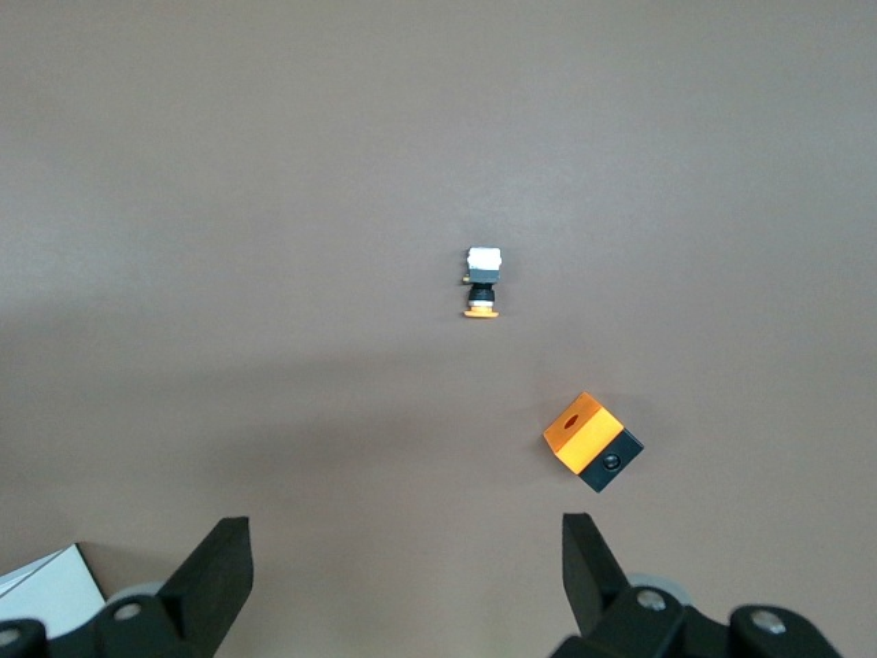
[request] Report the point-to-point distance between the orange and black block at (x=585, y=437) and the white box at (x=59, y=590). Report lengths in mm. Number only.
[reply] 617
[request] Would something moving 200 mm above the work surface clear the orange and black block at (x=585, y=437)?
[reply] Yep
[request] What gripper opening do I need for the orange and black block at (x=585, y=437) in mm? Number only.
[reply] 89
